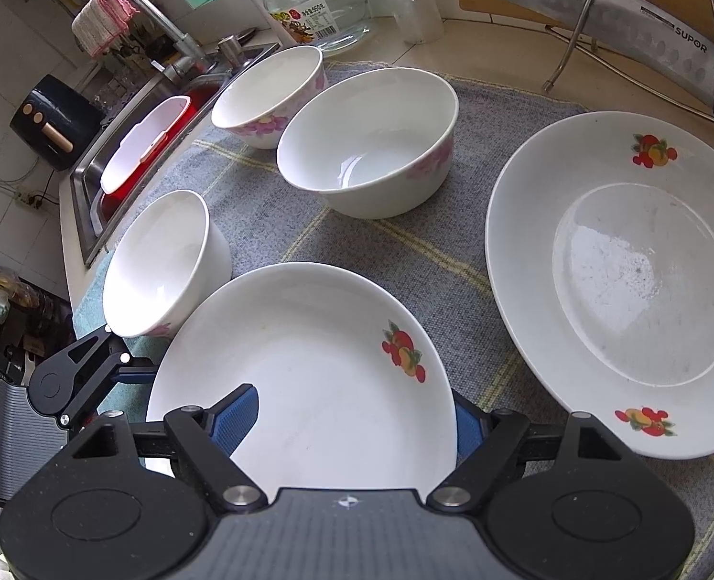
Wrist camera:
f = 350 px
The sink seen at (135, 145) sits 0.528 metres from the camera.
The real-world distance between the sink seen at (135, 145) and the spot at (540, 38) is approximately 0.647 metres.
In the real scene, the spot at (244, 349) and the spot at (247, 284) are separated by 0.038 metres, point to point.
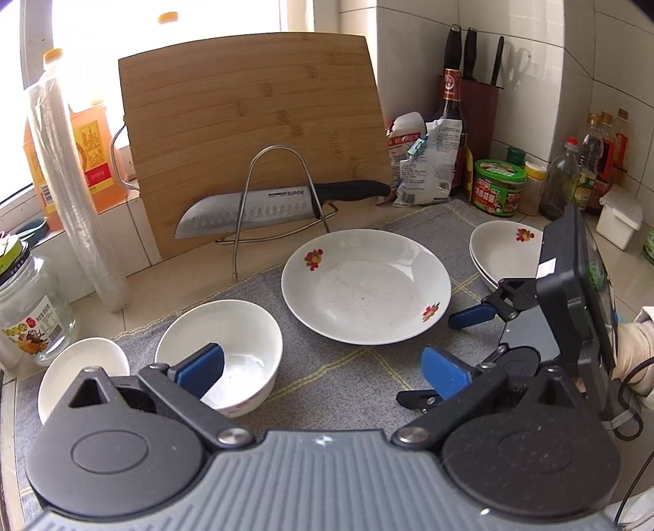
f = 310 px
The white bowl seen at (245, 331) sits 0.269 metres from the camera.
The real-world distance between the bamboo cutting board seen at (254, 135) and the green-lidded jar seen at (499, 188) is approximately 0.404 metres.
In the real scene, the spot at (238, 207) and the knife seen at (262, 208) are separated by 0.031 metres, point to point.
